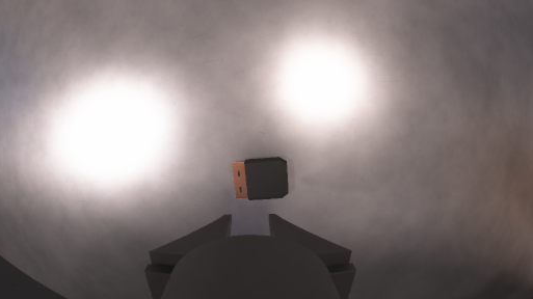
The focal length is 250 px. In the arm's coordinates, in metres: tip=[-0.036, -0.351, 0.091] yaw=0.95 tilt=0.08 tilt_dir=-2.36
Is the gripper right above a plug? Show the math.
Plug: pixel (261, 179)
Going straight down, the gripper lands at: (255, 188)
Offset right in the image: about 0.005 m
Offset up in the image: about 0.008 m
Image right, in the arm's axes = (cos(yaw), sin(yaw)) = (cos(0.95), sin(0.95)) = (0.582, 0.813)
Image up, in the arm's axes = (-sin(yaw), cos(yaw)) = (-0.813, 0.582)
Move = offset right * image right + offset up * image up = 0.005 * (0.582, 0.813) + 0.008 * (-0.813, 0.582) = (-0.004, 0.009) m
New position = tip + move = (-0.036, -0.351) + (-0.004, 0.009) = (-0.040, -0.342) m
Length of the move = sqrt((-0.004)^2 + 0.009^2) = 0.010 m
Lined up (within 0.02 m)? 0.010 < 0.02, so yes
